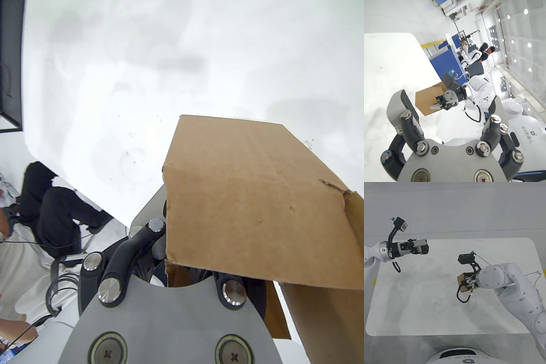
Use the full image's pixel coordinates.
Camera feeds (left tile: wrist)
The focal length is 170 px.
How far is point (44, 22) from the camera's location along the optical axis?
297 millimetres

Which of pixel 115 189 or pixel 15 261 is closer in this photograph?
pixel 115 189

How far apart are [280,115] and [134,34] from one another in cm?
23.6

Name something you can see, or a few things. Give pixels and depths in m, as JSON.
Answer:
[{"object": "carton", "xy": [263, 206], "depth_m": 0.059}]

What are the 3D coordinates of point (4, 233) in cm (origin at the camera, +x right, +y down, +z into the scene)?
(-98.1, 28.4, 85.2)

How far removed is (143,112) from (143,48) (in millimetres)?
90

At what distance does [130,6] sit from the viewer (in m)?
0.219

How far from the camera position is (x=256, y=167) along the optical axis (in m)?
0.073

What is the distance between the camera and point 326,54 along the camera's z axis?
0.154 metres

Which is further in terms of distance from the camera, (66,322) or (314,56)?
(66,322)

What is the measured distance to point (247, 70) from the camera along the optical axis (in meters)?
0.190

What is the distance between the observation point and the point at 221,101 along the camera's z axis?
0.698 ft

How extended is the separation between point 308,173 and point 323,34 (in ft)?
0.609

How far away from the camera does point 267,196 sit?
6.1cm

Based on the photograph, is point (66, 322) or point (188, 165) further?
point (66, 322)

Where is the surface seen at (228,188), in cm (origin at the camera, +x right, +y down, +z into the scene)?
(1.6, 0.3, 6.3)

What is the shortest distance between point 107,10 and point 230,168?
0.339 m

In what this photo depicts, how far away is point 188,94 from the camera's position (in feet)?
0.746
